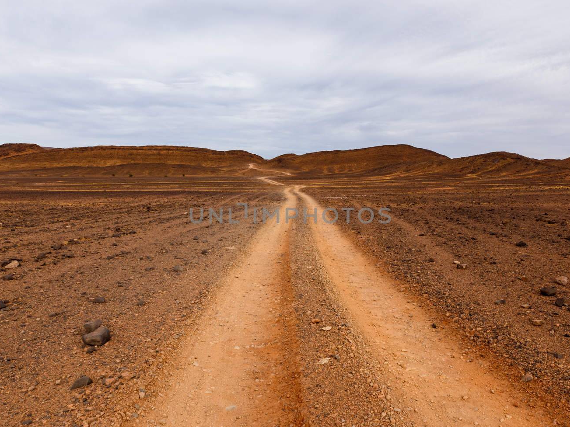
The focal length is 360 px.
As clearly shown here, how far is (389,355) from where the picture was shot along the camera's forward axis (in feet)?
14.3

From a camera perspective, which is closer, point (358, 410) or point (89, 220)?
point (358, 410)

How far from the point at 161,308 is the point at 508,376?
15.5 feet

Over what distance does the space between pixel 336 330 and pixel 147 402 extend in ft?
8.04

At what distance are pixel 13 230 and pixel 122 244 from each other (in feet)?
17.0

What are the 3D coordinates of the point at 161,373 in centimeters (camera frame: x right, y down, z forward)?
(-134, 174, 393)

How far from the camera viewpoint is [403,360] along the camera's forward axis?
4.25 metres

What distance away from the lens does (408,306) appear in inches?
236

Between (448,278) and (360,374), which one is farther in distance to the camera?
(448,278)

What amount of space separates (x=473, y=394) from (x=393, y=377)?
2.56 feet

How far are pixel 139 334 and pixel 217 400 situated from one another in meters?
1.77

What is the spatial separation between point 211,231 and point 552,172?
68.9 m

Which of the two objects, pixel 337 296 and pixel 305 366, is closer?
pixel 305 366

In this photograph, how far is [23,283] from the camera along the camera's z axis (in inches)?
267

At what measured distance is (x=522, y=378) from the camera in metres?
3.79

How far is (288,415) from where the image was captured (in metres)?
3.35

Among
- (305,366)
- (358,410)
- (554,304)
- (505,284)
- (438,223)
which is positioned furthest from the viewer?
(438,223)

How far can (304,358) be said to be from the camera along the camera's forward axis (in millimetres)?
4212

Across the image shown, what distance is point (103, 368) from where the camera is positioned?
4.00m

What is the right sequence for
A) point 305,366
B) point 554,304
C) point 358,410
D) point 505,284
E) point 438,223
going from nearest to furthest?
point 358,410
point 305,366
point 554,304
point 505,284
point 438,223

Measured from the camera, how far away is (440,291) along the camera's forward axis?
255 inches

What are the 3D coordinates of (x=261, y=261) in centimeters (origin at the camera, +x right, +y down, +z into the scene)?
(-58, 117, 888)

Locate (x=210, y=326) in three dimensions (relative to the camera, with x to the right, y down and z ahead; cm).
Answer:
(-105, 161, 515)
